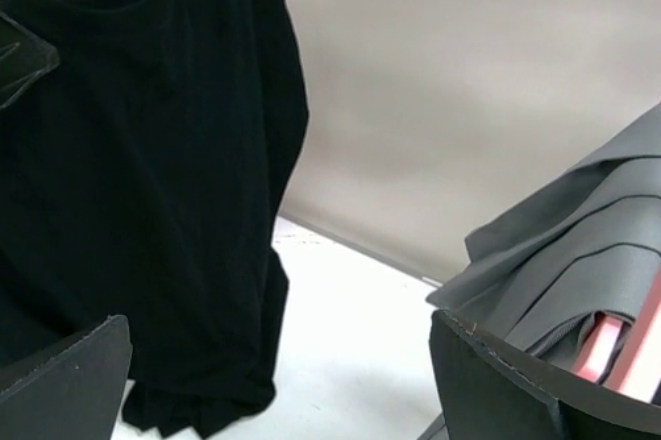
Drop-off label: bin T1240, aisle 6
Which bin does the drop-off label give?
T1240
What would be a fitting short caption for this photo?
Black and grey fabric near a gripper
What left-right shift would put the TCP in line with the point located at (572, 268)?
140 mm right
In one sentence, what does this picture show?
A close view past two dark gripper fingers shows black cloth hanging on the left and folded grey fabric on the right, above a white surface.
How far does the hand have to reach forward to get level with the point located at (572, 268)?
77 mm
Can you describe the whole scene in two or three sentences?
A dark piece of cloth hangs down the left side, while layered grey fabric lies over pinkish-red bars on the right. Behind them are a white surface and a plain pale wall. Two dark gripper fingers reach in from the bottom corners.
